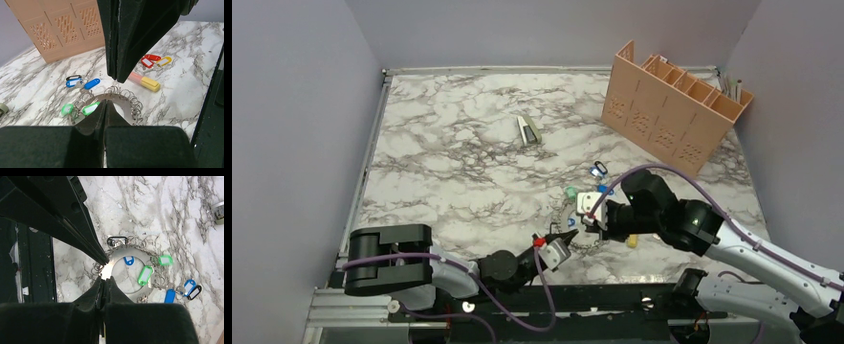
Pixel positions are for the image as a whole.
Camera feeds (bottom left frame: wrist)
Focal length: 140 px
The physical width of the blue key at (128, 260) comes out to 23mm.
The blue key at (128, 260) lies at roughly 319mm from the camera.
